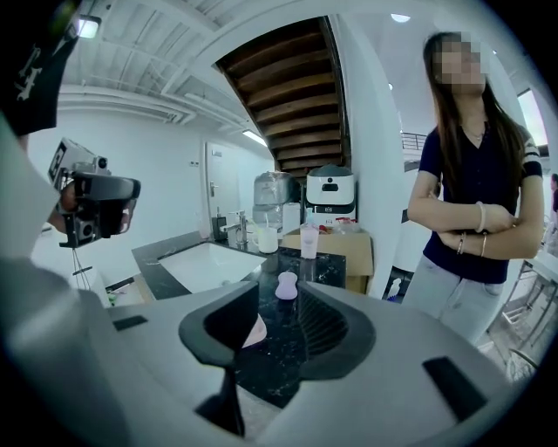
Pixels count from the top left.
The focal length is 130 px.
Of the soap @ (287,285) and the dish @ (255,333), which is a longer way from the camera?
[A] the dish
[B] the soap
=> B
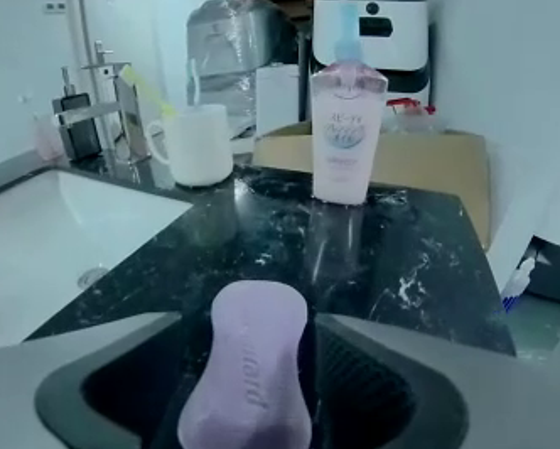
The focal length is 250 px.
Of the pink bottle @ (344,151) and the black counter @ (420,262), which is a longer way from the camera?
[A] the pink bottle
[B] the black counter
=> A
